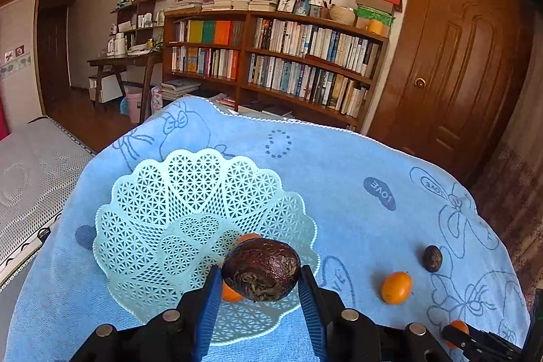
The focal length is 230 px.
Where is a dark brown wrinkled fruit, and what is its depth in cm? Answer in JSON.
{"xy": [262, 269], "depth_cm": 10.9}
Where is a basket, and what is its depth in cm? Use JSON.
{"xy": [172, 220], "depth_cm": 25.9}
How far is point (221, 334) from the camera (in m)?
0.160
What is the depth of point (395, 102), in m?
1.113
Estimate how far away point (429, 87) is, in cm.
92.7
